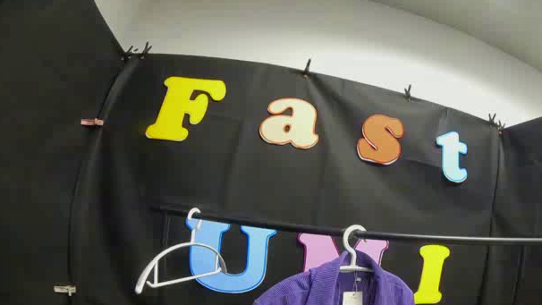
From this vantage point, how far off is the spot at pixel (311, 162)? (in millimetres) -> 1111mm
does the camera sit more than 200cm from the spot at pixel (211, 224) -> no
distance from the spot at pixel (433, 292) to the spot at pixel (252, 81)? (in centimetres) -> 130.9cm
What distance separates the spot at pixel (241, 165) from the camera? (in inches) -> 42.7in
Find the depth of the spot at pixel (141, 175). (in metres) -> 1.040m
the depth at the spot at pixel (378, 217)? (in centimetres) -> 103.7cm
